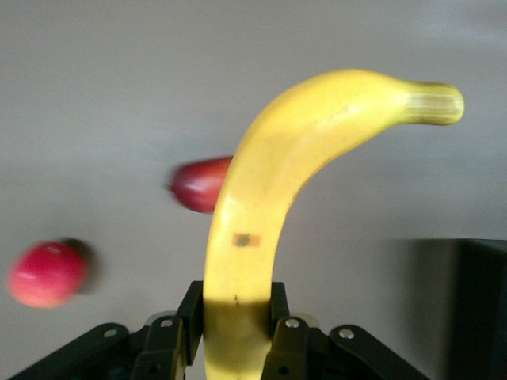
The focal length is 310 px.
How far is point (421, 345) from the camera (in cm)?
40.7
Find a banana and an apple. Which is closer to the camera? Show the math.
Banana: pixel (337, 110), depth: about 11.6 cm
Apple: pixel (46, 276), depth: about 36.2 cm
Compare the depths: 11.6 < 36.2
Closer: banana
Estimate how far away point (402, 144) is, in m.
0.38
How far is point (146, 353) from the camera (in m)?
0.09
